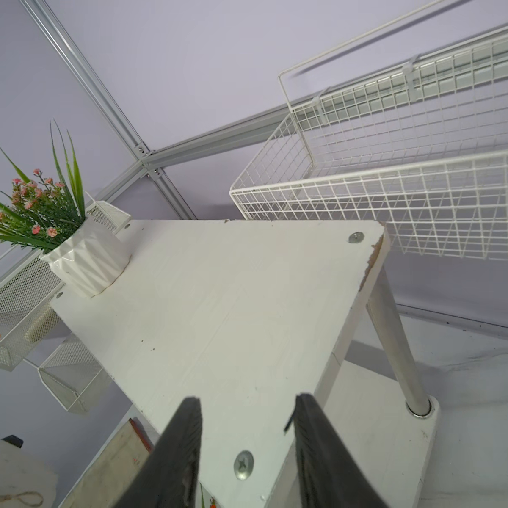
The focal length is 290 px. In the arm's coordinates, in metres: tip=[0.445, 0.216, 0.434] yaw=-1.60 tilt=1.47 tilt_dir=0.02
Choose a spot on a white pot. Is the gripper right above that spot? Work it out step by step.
White pot: at (89, 260)
Going straight down, the gripper lands at: (314, 488)
Gap right in the picture ~ -0.246 m
Gap up in the picture ~ 0.259 m
Picture right, in the arm's axes = (cos(yaw), sin(yaw)) = (cos(-1.60), sin(-1.60)) = (-0.029, -1.000)
Picture up, in the arm's axes = (-sin(yaw), cos(yaw)) = (1.000, -0.029)
Move = gap right * picture right + gap up * picture up = -0.246 * (-0.029, -1.000) + 0.259 * (1.000, -0.029) = (0.266, 0.238) m
Goal = tip + move = (0.445, 0.216) + (0.266, 0.238) = (0.711, 0.454) m
Distance to move = sqrt(0.266**2 + 0.238**2) = 0.357 m
Lined up (within 0.02 m)? 0.357 >= 0.02, so no
